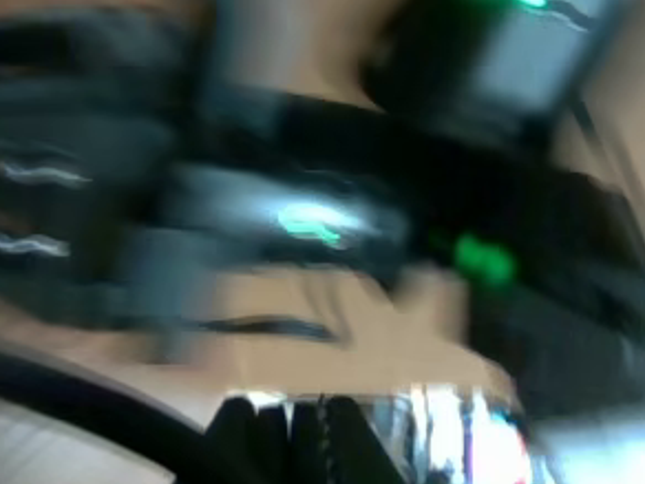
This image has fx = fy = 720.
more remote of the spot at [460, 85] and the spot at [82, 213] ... The spot at [460, 85]
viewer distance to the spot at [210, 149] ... 17.5 cm
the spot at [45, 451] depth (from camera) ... 59.0 cm
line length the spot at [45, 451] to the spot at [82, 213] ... 49.0 cm
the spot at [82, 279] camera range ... 17.2 cm
